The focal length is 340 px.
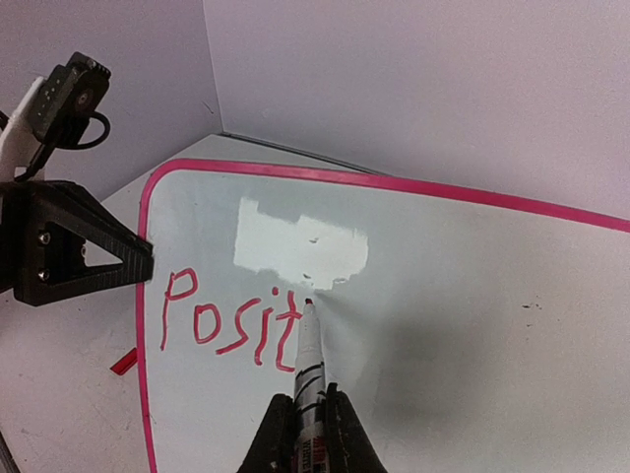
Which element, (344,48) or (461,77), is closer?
(461,77)

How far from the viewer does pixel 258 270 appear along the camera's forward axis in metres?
0.156

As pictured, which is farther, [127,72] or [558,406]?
[127,72]

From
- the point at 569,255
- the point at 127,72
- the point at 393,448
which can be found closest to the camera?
the point at 569,255

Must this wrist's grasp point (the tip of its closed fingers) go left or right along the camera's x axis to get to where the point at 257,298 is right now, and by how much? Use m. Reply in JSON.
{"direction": "left", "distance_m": 0.026}

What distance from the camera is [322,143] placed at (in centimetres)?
72.2

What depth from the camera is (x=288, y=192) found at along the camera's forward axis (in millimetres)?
149

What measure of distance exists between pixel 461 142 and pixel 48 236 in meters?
0.584

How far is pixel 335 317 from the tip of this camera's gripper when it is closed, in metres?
0.058

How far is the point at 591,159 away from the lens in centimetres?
39.5

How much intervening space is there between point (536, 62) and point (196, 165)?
499 mm

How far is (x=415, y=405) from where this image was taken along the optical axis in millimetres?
143

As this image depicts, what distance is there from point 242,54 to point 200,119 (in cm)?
20.8

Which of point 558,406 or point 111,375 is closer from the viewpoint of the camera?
point 558,406

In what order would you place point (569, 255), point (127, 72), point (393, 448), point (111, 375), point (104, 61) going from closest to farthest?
point (569, 255) < point (393, 448) < point (111, 375) < point (104, 61) < point (127, 72)

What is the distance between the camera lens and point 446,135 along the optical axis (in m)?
0.543

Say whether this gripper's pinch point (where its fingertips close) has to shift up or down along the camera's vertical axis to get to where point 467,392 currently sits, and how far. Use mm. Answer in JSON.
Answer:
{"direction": "down", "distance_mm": 21}

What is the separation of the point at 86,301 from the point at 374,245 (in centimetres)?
45.5

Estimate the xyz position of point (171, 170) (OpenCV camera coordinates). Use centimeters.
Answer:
(-6.9, -3.4, 16.2)

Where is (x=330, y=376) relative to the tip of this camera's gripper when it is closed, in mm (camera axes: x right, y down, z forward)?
(9, 15, 58)

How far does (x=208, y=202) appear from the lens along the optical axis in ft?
0.522

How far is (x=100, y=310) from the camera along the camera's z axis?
0.404m

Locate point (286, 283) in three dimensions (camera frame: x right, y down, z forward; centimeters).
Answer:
(-0.9, 2.1, 15.3)

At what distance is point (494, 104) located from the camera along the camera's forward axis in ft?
1.500

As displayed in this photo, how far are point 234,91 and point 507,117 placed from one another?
0.623 meters

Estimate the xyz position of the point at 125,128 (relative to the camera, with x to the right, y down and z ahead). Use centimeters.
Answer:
(-39.8, -23.9, 64.3)

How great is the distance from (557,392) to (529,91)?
46.5cm
